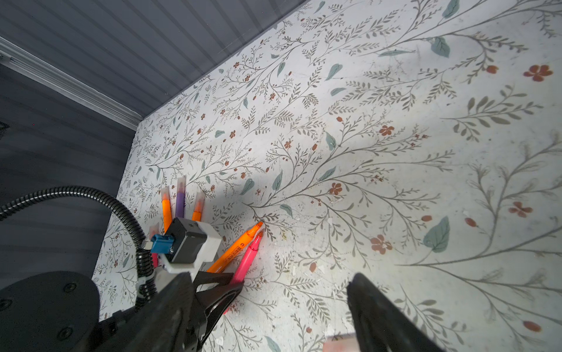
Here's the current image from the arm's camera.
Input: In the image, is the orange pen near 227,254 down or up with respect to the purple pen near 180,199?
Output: Down
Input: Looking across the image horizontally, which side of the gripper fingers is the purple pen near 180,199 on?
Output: Left
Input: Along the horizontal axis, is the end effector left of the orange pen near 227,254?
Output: No
